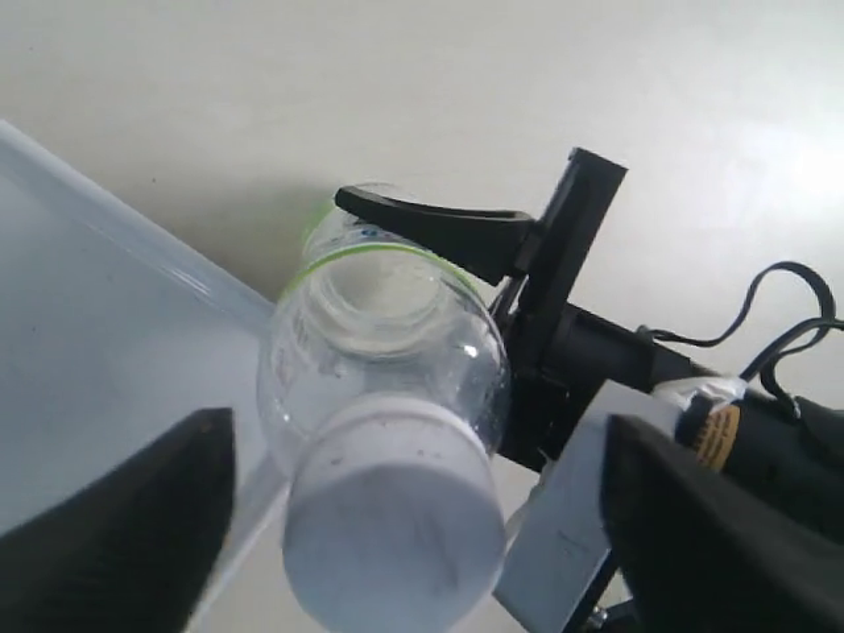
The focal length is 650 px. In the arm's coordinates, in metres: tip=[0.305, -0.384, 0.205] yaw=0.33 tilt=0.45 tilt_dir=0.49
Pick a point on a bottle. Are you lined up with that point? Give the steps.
Bottle: pixel (400, 507)
Where the gripper would land: (428, 460)
Offset right in the picture ≈ -0.011 m
Offset up in the picture ≈ 0.002 m
Picture right, in the arm's axes = (cos(yaw), sin(yaw)) = (cos(0.33), sin(0.33)) = (0.946, 0.324)
Picture up, in the arm's axes = (-sin(yaw), cos(yaw)) = (-0.324, 0.946)
Move = offset right × picture right + offset up × picture up = -0.011 × (0.946, 0.324) + 0.002 × (-0.324, 0.946) = (-0.011, -0.002) m
Target = tip + move = (0.305, -0.384) + (-0.011, -0.002) = (0.294, -0.386) m
Distance to move = √((-0.011)² + (-0.002)²) = 0.011 m
Lined up (within 0.02 m)? 0.011 < 0.02, so yes
